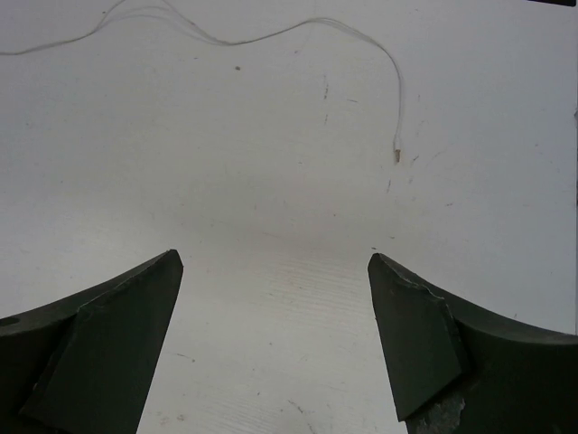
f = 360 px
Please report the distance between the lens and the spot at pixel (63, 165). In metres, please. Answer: Approximately 0.396 m.
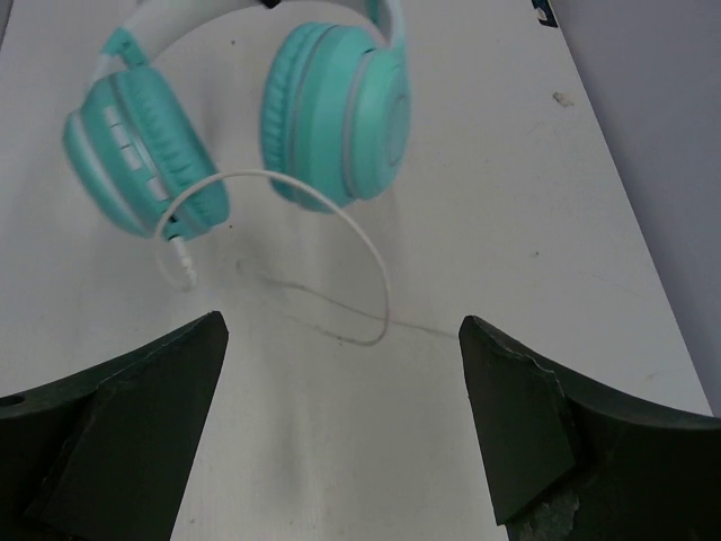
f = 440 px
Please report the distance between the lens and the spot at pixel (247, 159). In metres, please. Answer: Approximately 0.430 m.
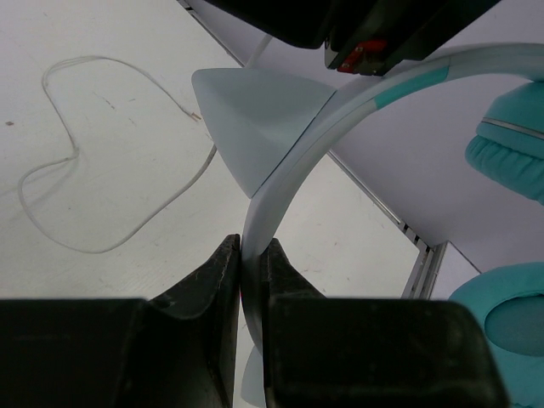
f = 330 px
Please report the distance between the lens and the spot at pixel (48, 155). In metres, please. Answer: Approximately 0.347 m.
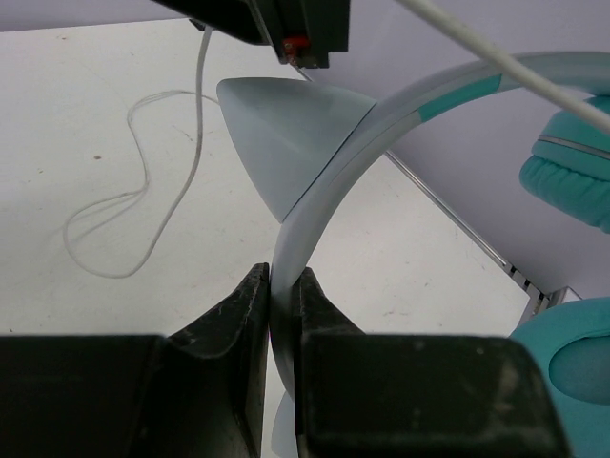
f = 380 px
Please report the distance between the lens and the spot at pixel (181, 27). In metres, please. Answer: Approximately 0.594 m.
